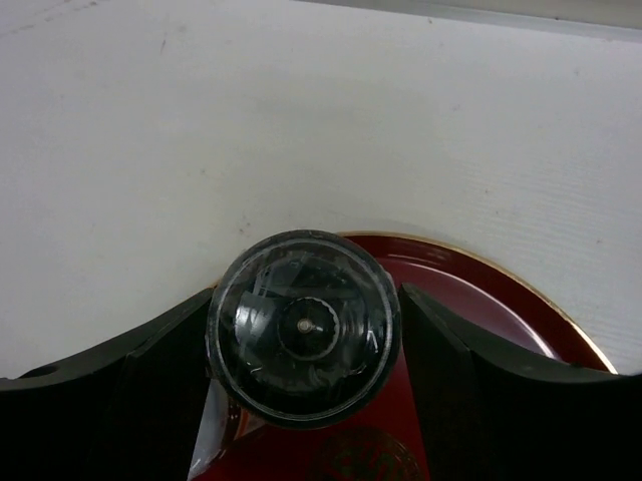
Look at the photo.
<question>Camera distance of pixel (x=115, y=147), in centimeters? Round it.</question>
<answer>Roughly 32 centimeters</answer>
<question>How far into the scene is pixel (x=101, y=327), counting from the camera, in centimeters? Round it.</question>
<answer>Roughly 28 centimeters</answer>
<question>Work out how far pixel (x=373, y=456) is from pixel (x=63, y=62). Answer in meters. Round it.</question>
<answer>Roughly 0.41 meters</answer>
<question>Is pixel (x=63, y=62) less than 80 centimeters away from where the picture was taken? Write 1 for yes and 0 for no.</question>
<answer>1</answer>
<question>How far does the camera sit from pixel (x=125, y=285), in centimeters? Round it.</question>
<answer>Roughly 28 centimeters</answer>
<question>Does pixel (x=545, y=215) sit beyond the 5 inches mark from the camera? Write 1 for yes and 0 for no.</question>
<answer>1</answer>
